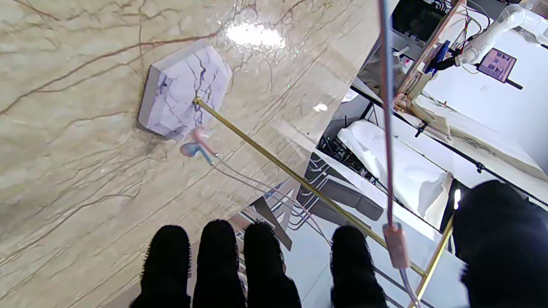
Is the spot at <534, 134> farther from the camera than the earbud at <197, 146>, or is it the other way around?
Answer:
the spot at <534, 134>
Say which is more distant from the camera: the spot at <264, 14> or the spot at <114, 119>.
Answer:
the spot at <264, 14>
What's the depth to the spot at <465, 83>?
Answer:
349.9 cm
